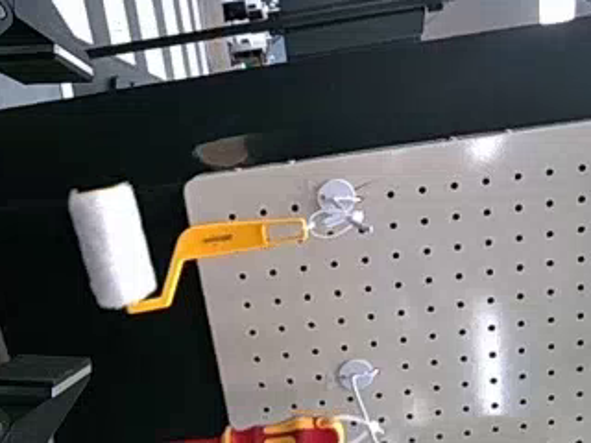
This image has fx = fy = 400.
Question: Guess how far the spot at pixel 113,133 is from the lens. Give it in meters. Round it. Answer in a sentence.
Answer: The depth at the spot at pixel 113,133 is 0.40m.

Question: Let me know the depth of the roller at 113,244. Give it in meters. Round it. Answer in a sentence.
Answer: The distance from the camera to the roller at 113,244 is 0.26m.

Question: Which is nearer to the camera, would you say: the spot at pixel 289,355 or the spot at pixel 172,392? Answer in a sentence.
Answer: Of the spot at pixel 289,355 and the spot at pixel 172,392, nearest the camera position is the spot at pixel 289,355.

